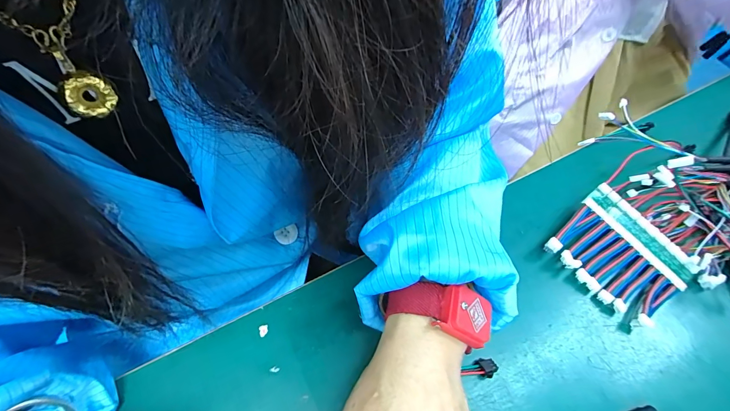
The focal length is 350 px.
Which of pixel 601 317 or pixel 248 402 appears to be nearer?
pixel 248 402

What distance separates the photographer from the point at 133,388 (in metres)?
0.24

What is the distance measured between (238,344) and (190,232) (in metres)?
0.11

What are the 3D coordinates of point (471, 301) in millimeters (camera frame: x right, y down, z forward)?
(60, 54, 200)

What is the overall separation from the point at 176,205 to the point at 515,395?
244 mm

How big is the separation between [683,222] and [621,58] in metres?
0.45

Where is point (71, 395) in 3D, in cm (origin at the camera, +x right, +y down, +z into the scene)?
(-17.4, 11.2, 20.8)

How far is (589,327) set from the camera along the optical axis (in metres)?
0.27

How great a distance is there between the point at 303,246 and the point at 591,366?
0.23 m

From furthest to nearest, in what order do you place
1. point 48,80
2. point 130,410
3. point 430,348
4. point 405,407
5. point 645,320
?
point 645,320
point 130,410
point 430,348
point 405,407
point 48,80

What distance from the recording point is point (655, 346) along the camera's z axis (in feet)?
0.86

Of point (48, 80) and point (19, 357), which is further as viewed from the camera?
point (19, 357)

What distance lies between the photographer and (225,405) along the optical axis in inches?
9.30

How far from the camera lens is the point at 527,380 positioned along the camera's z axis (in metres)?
0.25

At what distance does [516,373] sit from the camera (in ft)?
0.82

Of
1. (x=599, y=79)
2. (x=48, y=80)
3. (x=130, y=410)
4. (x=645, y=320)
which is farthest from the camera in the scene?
(x=599, y=79)

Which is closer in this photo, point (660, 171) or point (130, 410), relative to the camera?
point (130, 410)

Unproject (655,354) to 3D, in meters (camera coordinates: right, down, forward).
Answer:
(0.210, 0.108, 0.257)

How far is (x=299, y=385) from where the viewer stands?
0.800 feet

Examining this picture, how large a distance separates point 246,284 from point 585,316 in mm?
263

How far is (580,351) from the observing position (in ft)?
0.85

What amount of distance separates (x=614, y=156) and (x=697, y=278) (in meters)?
0.12

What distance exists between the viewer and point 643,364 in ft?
0.83
